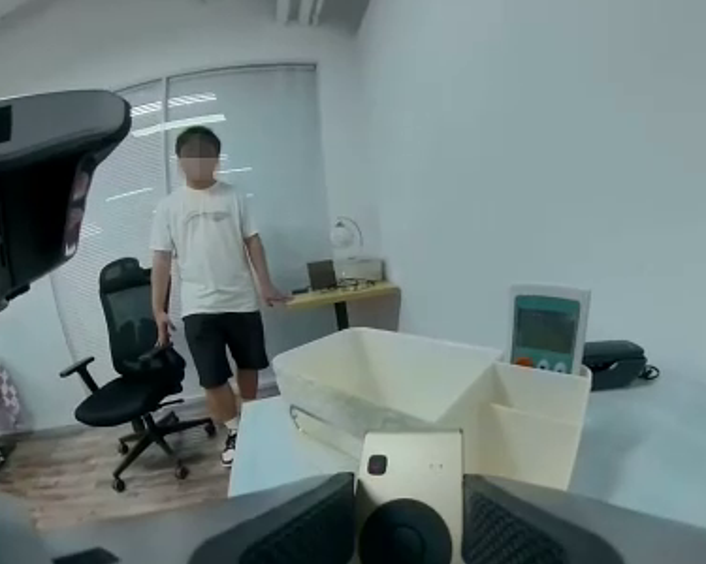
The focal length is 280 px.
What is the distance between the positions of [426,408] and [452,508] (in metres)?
0.201

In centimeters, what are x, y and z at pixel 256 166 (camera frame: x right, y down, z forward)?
(-67.6, -80.7, 197.2)

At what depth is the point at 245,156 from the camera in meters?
1.954

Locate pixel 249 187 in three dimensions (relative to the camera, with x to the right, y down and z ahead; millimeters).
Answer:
(-722, -663, 1978)

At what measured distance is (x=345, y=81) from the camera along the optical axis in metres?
1.946

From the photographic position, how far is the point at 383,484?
8.9cm

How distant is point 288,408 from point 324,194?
196.2 centimetres

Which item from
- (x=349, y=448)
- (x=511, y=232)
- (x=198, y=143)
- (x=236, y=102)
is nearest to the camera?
(x=349, y=448)

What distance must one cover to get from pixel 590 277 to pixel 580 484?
43.6 centimetres

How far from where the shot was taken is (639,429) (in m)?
0.179

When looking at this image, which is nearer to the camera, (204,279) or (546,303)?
(546,303)

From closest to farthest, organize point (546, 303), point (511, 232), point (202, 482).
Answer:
point (546, 303) < point (511, 232) < point (202, 482)

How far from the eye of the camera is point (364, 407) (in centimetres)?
16.7

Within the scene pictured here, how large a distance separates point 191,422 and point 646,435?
78.31 inches

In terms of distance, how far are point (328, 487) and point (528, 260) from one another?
68.8cm

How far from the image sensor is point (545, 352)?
0.168 metres

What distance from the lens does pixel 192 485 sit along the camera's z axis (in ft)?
3.694

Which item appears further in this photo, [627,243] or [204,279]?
[204,279]

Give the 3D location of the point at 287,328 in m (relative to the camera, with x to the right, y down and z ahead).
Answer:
(-0.478, 0.322, 2.042)

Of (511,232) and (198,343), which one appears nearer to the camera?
(511,232)

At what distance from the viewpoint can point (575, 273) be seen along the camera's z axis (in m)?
0.471

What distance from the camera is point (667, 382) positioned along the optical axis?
9.21 inches

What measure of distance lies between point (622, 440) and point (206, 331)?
1512 millimetres
